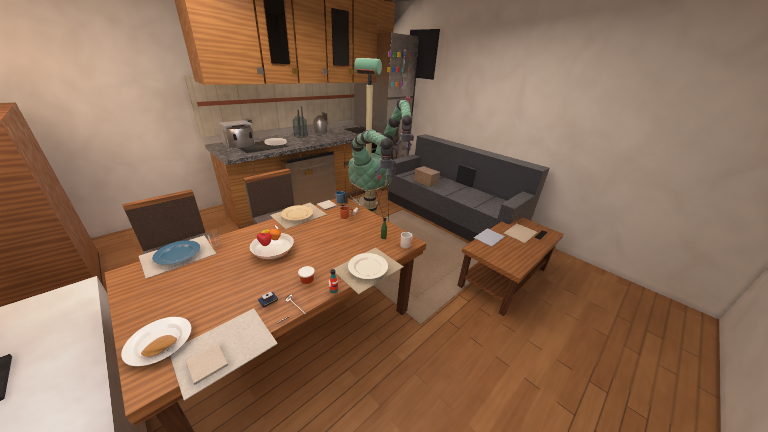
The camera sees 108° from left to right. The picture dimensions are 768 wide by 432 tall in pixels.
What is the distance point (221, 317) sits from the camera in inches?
56.91

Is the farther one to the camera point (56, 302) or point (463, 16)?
point (463, 16)

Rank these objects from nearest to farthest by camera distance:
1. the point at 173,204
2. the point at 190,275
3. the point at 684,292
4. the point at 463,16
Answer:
the point at 190,275
the point at 173,204
the point at 684,292
the point at 463,16

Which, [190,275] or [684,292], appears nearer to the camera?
[190,275]

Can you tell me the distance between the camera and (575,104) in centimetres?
288.7

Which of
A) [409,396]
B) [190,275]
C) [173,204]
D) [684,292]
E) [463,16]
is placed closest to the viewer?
[190,275]

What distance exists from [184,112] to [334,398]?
3.46 metres

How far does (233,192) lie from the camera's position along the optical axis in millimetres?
3213

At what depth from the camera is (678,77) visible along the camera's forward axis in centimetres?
232.9

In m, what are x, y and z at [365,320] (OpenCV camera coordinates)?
(-0.156, 0.883, 2.382)

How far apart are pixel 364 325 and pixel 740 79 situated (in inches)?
135.24

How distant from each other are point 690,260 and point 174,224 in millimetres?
4644

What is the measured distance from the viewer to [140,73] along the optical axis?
292.5 cm

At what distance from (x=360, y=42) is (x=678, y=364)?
14.792 ft

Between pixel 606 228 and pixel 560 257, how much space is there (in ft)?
1.82

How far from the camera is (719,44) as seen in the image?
83.92 inches

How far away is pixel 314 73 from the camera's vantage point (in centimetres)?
339.2

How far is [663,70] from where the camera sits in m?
2.38

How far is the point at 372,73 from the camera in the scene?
89.00 inches

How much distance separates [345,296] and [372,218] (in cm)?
86.5

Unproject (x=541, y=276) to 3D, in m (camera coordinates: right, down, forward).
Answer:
(1.677, 0.644, 3.000)

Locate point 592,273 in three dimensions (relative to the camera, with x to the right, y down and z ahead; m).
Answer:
(2.285, 0.630, 3.089)

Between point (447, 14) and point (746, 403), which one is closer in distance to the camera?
point (746, 403)
